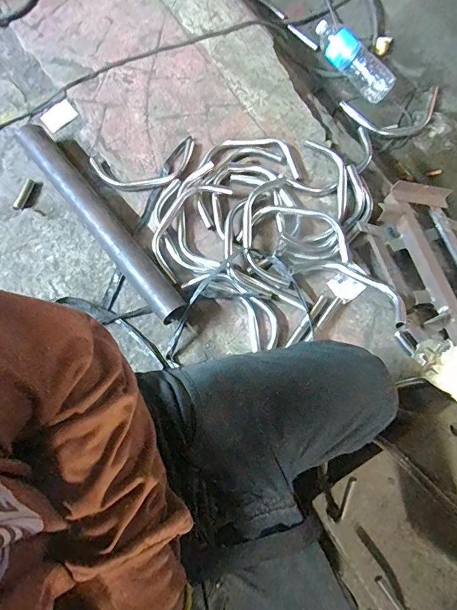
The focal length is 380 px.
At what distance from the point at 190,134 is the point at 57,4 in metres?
0.498

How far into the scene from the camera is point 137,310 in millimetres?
756

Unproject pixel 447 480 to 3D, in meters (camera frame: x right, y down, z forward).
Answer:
(0.364, 0.292, 0.632)

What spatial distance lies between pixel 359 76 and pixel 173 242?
0.688 meters

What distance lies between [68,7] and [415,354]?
44.49 inches

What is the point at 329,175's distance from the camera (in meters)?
0.818

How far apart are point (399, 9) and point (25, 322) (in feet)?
4.329

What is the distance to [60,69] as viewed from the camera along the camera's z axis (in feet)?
2.946

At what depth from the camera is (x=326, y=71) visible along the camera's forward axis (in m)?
1.039

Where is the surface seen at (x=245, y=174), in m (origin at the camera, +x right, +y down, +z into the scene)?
(0.037, -0.281, 0.818)

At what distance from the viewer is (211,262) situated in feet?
2.546

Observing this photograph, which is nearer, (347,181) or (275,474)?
(275,474)

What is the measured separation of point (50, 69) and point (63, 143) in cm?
19.1

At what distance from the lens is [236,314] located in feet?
2.509

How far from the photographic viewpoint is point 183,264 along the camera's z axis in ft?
2.570

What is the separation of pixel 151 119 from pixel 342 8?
2.335 feet

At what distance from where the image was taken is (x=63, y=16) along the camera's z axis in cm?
92.5

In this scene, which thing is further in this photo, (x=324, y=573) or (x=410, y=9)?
(x=410, y=9)

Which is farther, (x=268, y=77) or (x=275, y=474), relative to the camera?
(x=268, y=77)

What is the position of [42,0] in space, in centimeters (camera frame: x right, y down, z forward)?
(-46.0, -75.1, 93.6)

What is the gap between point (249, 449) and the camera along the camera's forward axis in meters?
0.450

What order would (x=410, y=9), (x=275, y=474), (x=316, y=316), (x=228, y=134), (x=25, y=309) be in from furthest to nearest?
(x=410, y=9)
(x=228, y=134)
(x=316, y=316)
(x=275, y=474)
(x=25, y=309)

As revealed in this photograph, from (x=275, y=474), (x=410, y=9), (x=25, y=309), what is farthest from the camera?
(x=410, y=9)
